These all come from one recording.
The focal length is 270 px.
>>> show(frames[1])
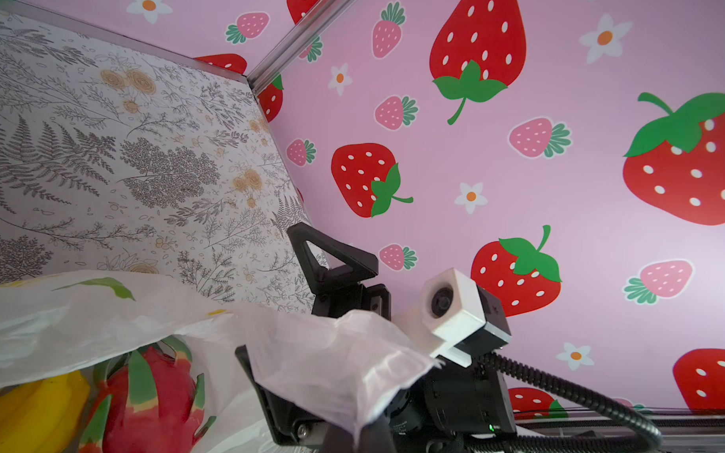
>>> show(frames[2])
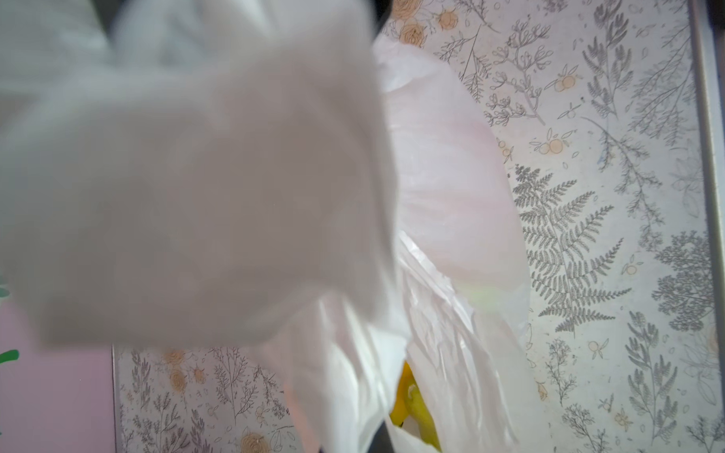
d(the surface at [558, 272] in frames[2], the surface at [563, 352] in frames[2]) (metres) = 0.07
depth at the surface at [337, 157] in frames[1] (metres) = 0.68
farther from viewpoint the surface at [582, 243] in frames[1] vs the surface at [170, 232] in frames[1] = surface at [582, 243] in frames[1]
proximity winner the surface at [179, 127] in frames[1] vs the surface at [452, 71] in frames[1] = surface at [179, 127] in frames[1]
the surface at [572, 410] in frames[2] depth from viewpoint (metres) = 0.25
